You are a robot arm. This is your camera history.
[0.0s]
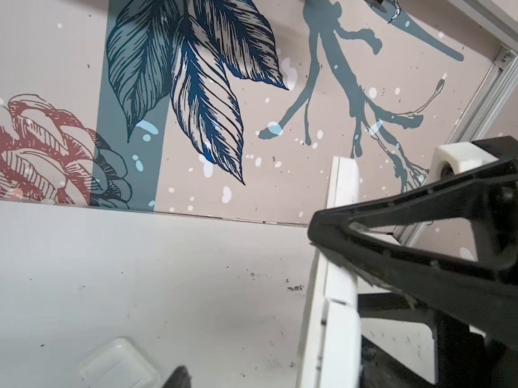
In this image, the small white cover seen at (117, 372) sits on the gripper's left.
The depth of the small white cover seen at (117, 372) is twenty-five centimetres.
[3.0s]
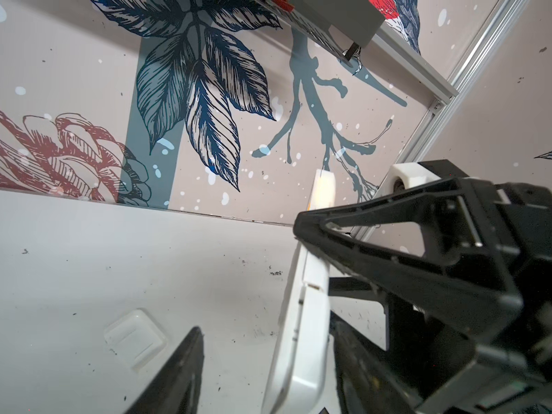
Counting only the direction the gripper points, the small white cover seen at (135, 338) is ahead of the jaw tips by ten centimetres.
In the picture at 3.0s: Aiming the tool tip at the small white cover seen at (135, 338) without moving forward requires thirteen centimetres to the left and fourteen centimetres down.
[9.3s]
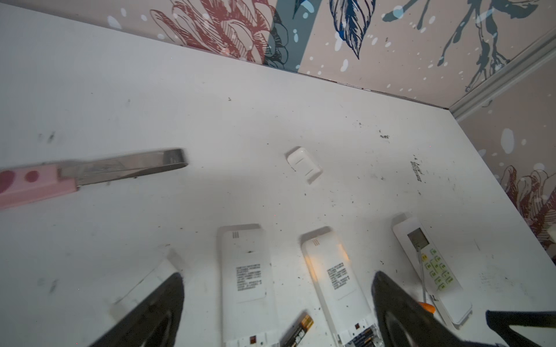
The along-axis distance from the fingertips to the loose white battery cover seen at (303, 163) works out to twenty-three centimetres.
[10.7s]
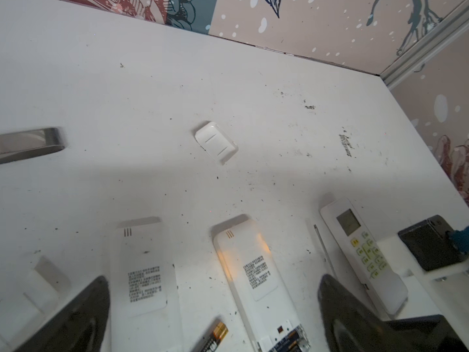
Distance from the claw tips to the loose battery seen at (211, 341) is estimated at thirteen centimetres.
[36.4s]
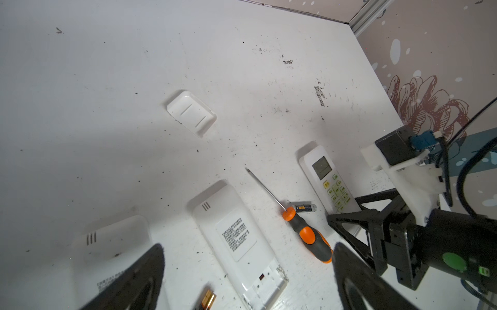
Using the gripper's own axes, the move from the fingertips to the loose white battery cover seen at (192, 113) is seven centimetres to the left, three centimetres up and sixteen centimetres forward.
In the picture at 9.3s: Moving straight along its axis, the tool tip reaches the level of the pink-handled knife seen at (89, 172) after twelve centimetres.
